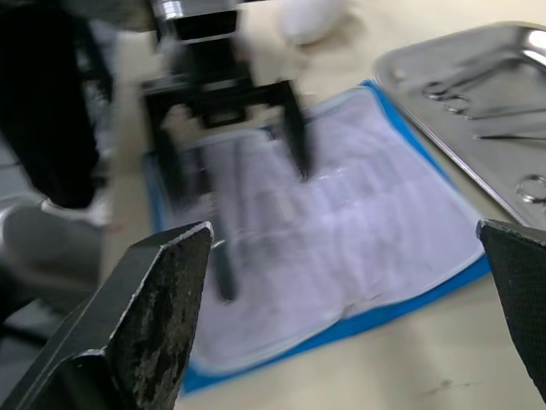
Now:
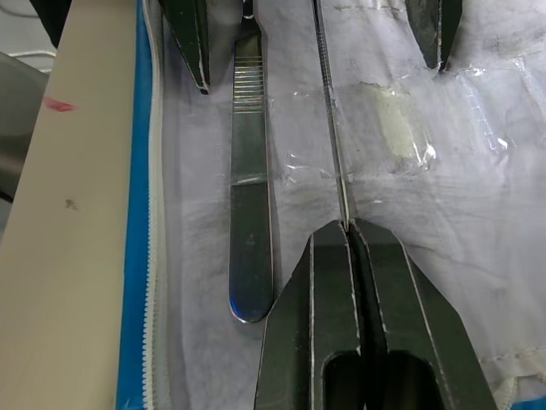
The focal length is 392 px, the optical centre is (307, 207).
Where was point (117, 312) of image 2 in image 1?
hidden
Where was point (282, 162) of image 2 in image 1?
[231, 232]
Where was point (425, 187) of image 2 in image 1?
[300, 233]
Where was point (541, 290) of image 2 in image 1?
[355, 269]
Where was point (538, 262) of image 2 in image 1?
[353, 257]
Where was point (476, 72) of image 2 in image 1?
[321, 177]
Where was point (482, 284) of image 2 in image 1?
[329, 271]
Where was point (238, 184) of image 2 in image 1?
[212, 246]
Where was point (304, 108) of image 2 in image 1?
[239, 207]
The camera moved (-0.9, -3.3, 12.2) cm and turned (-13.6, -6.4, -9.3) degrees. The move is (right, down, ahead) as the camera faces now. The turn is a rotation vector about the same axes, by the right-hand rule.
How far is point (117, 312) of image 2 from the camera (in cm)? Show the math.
In image 1: hidden, so can't triangulate
Depth ≈ 9.5 cm
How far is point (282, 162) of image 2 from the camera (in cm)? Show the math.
In image 1: (231, 232)
Lens distortion: small
Without the rotation = (231, 232) rotated by (13.6, 6.4, 9.3) degrees = (279, 130)
Disparity in y = 130 − 162 = -32 px
Pixels from centre = 130 − 207 = -77 px
Depth = (focal length × move down − pixels from centre × move ahead) ÷ disparity = (392 × (-3.3) − (-77) × 12.2) ÷ (-32) = (-1293.6 − (-939.4)) ÷ (-32) = -354.2 ÷ (-32) = 11.1 cm
